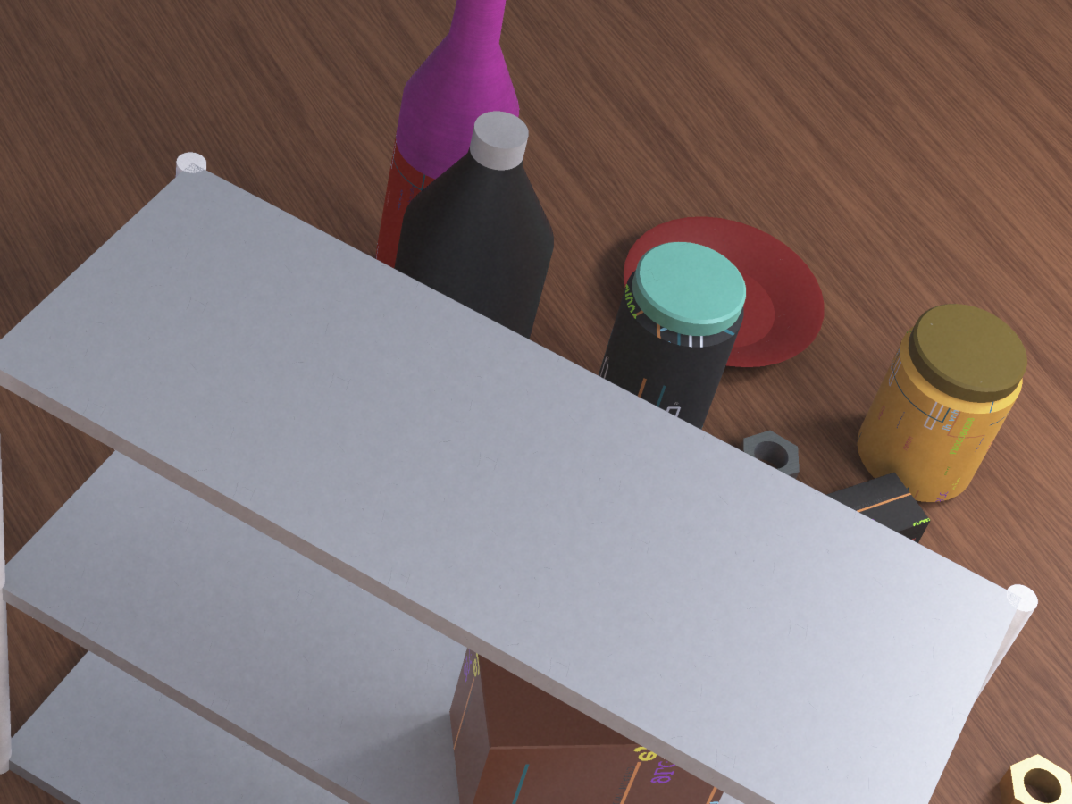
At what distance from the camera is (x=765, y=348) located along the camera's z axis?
1.44 m

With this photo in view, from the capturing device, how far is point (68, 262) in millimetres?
1382

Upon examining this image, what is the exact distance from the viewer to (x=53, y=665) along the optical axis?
1.17 metres

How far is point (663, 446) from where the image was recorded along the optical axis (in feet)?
2.97

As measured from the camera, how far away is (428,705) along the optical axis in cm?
99.1

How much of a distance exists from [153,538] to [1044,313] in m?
0.79

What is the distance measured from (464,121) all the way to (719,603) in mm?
493

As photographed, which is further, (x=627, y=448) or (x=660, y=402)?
(x=660, y=402)

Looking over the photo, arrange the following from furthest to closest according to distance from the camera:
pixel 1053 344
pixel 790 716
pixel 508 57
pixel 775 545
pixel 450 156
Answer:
pixel 508 57, pixel 1053 344, pixel 450 156, pixel 775 545, pixel 790 716

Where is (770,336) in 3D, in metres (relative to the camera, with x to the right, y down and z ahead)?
(0.171, -0.048, 1.450)

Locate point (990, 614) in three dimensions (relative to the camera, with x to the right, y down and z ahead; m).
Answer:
(0.200, 0.094, 0.876)

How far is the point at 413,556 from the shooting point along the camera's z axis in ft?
2.76

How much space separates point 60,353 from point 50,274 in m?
0.51

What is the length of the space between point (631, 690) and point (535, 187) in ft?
2.49

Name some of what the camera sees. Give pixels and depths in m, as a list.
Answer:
- nut [1038, 778]: 1.236 m

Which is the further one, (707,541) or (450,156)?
(450,156)

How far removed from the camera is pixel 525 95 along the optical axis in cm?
158.6

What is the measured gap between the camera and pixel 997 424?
1326 mm
